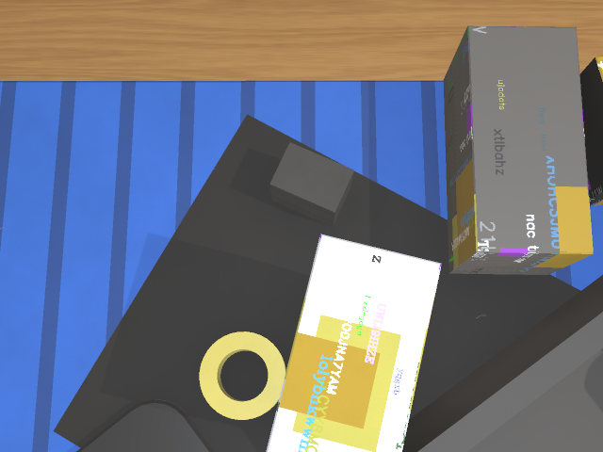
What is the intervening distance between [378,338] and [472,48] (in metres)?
0.203

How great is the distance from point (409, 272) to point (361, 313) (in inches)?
1.14

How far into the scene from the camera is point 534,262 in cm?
42.7

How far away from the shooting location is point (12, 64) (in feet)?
4.718

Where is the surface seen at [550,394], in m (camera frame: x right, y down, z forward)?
(0.160, 0.108, 0.455)

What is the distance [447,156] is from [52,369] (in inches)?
11.82

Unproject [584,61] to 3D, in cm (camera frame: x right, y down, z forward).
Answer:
(57.2, -33.2, 143.1)

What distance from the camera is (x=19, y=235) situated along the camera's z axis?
483mm

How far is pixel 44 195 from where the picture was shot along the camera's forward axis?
0.489 m

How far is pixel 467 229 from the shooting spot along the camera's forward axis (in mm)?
421

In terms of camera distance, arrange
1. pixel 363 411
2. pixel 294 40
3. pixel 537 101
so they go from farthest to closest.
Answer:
pixel 294 40
pixel 537 101
pixel 363 411

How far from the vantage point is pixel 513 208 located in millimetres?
403

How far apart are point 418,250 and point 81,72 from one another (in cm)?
113.7

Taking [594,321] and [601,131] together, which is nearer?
[594,321]

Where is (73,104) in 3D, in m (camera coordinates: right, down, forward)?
(-0.162, -0.086, 0.504)

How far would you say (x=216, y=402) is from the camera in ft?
1.441

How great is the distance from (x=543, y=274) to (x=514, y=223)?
0.287 ft

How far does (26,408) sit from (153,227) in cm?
14.2

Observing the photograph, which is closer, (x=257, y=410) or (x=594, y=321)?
(x=594, y=321)

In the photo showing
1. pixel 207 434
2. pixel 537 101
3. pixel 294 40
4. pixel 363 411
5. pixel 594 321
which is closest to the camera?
pixel 363 411

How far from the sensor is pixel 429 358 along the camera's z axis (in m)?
0.463

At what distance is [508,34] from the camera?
0.427 metres
